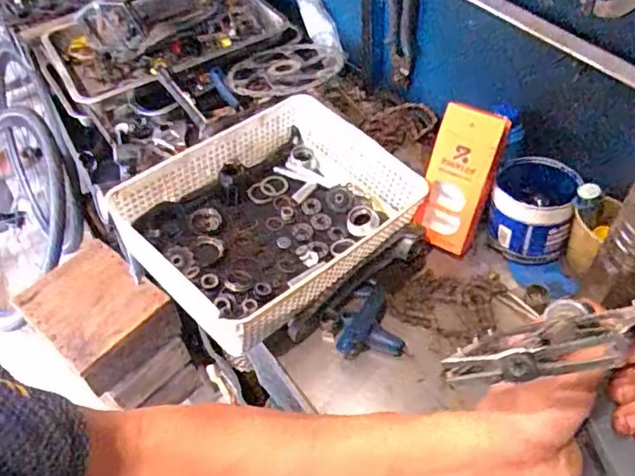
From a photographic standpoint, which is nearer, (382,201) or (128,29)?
(382,201)

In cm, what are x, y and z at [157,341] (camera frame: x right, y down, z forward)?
(-37.1, 24.0, 127.7)

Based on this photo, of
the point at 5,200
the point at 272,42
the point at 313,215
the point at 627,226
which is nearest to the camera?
the point at 627,226

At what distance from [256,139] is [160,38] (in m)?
0.324

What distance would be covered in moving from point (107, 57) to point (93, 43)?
37 mm

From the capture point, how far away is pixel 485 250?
0.728 meters

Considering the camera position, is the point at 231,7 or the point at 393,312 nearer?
the point at 393,312

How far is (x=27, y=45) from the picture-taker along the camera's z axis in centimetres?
117.2

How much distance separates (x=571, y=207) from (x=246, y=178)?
1.357 ft

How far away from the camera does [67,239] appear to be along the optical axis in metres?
1.822

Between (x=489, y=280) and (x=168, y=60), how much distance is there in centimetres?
67.2

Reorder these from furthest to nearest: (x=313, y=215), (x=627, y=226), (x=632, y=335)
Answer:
(x=313, y=215), (x=627, y=226), (x=632, y=335)

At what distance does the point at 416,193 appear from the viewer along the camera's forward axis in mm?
722

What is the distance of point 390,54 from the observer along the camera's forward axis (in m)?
0.880

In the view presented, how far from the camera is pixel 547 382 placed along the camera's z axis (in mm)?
328

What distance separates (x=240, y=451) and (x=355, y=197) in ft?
1.514

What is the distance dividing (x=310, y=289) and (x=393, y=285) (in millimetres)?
122

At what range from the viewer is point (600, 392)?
13.34 inches

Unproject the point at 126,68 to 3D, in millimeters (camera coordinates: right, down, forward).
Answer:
(-345, -305, 991)

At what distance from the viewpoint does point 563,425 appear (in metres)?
0.319

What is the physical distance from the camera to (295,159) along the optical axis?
2.586 ft

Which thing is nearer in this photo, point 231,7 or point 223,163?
point 223,163

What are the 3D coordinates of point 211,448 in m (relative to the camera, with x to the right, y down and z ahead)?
(-0.069, 0.136, 0.356)
